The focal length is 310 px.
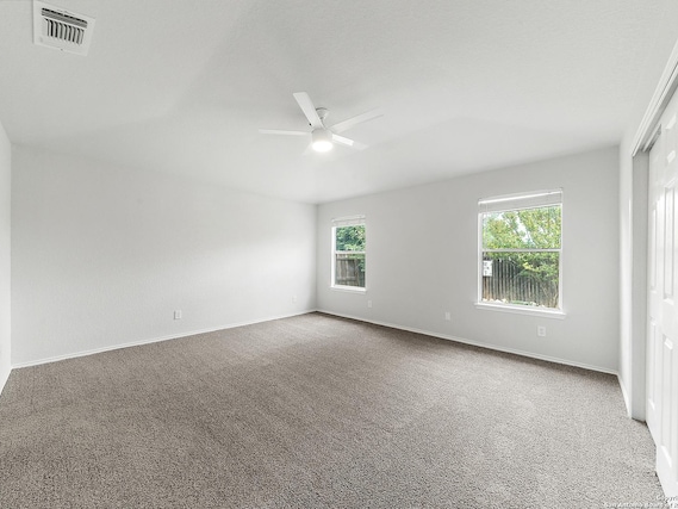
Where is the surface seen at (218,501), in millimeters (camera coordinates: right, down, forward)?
(-611, 1245, 1544)

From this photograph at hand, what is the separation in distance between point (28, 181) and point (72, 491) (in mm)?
3387

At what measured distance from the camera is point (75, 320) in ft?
11.9

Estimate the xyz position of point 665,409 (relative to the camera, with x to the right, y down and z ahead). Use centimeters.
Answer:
(183, 87, 183)

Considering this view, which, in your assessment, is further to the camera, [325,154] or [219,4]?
[325,154]

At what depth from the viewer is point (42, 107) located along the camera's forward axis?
248cm

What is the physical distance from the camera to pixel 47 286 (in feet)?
11.2

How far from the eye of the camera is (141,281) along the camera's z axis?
415cm

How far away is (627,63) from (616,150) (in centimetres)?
176

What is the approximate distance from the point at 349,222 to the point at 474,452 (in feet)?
14.8

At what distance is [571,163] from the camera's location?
11.8ft

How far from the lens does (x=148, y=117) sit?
2.72 m

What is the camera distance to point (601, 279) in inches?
136

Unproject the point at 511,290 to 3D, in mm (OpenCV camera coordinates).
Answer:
(2205, 459, 4104)

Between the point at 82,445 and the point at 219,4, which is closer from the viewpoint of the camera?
the point at 219,4

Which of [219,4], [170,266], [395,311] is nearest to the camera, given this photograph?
[219,4]

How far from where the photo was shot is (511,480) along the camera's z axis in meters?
1.76

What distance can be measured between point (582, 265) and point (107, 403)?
4.86m

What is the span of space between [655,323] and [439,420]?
1.55 meters

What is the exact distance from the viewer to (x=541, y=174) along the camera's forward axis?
3.80 m

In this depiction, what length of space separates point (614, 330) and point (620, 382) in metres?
0.54

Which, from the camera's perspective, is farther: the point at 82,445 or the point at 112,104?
the point at 112,104

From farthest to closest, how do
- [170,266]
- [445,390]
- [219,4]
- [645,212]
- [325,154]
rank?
[170,266]
[325,154]
[445,390]
[645,212]
[219,4]
